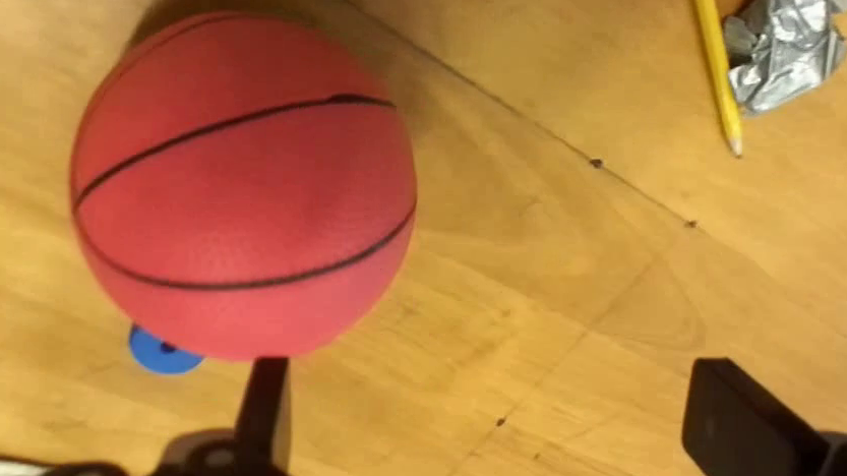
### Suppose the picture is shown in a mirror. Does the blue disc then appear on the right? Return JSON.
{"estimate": "yes"}

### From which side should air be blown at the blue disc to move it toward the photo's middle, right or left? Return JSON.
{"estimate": "left"}

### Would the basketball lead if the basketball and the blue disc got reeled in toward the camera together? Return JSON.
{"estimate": "yes"}

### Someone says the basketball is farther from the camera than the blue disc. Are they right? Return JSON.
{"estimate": "no"}

